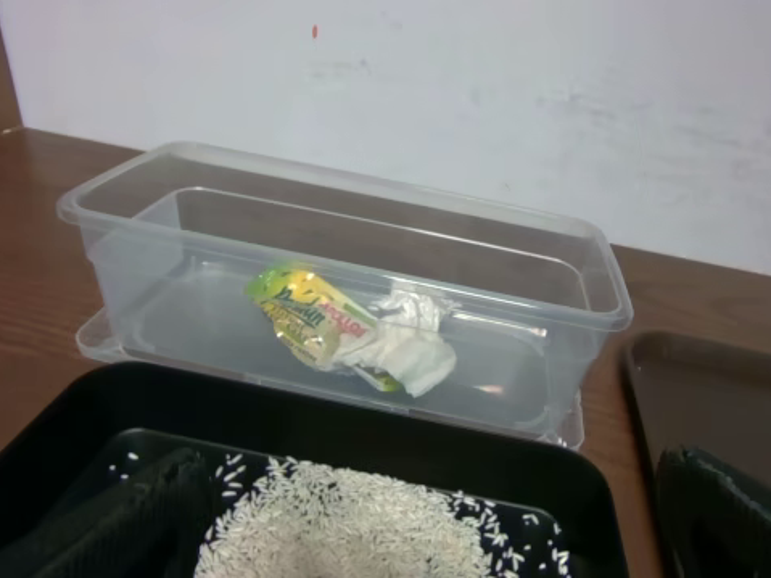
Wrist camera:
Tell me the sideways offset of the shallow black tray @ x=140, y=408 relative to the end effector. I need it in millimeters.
left by 157 millimeters
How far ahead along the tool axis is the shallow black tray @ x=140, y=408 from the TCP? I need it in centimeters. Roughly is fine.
15 centimeters
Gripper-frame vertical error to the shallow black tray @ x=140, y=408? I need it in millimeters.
down by 110 millimeters
